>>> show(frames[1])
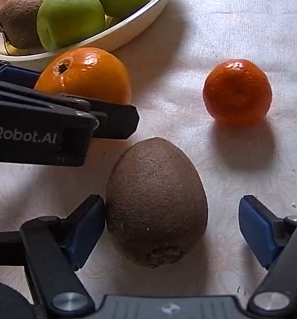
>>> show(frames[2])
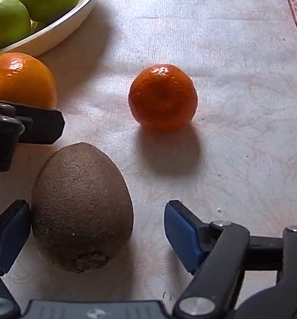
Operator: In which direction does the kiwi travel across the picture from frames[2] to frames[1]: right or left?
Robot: right
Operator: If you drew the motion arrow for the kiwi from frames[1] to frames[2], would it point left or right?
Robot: left
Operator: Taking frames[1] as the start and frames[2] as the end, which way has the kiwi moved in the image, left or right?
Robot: left
